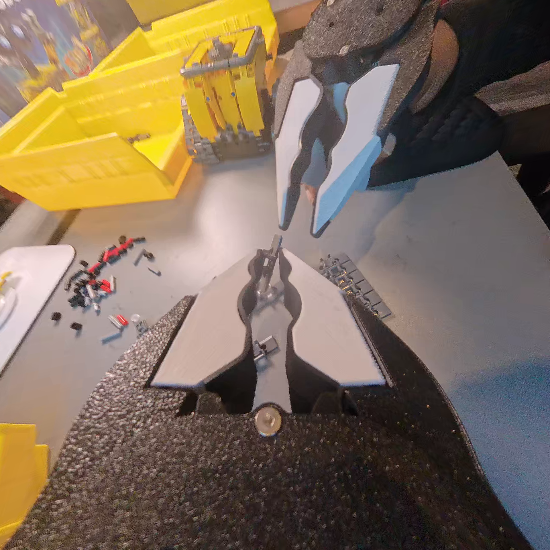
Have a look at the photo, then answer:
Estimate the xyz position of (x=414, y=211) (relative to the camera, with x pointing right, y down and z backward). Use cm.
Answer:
(14.0, -6.4, -23.3)

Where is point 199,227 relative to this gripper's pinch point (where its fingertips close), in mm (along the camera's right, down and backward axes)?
(-98, -46, -145)

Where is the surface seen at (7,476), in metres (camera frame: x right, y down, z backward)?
(-0.181, 0.137, -0.156)

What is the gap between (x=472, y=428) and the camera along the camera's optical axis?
0.144 metres

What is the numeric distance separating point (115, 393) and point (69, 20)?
0.702 m

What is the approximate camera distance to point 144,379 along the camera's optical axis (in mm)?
64

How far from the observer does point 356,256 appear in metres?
0.223

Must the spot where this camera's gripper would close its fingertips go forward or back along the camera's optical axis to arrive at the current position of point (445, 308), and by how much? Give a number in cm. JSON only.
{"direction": "forward", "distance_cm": 2.9}

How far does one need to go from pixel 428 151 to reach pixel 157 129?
46.0 cm

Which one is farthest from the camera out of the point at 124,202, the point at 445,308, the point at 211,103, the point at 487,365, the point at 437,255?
the point at 124,202

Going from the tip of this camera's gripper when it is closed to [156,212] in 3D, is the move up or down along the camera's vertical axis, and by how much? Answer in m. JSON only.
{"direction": "up", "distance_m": 0.077}

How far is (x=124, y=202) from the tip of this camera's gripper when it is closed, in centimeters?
32.8

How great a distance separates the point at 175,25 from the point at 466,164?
615 millimetres

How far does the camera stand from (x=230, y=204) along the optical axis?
306 mm

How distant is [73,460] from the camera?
1.92 inches

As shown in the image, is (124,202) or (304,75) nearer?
(304,75)

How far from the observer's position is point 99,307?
0.270 metres

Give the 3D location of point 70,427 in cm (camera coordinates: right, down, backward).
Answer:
(-18.4, 13.7, -20.7)

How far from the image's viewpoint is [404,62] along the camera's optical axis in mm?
127

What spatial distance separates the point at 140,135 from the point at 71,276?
1.033 ft

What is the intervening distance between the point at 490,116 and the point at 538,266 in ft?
0.577

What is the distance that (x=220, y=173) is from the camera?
0.346 meters

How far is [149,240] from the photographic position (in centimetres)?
30.9

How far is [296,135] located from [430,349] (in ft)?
0.595

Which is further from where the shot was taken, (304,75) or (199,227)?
(199,227)

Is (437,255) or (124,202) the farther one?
(124,202)

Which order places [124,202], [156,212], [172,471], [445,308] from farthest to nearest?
[124,202] → [156,212] → [445,308] → [172,471]
